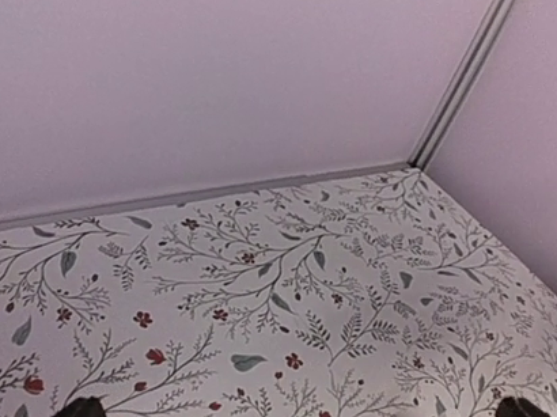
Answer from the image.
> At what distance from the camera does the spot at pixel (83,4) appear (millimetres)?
Approximately 347 mm.
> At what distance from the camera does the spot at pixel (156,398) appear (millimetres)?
Approximately 339 mm.
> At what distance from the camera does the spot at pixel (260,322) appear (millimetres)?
Approximately 439 mm.
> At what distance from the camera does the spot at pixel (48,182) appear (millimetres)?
Approximately 444 mm.
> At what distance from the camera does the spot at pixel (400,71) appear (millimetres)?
Approximately 678 mm.
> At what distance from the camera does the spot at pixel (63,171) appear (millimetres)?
Approximately 448 mm.
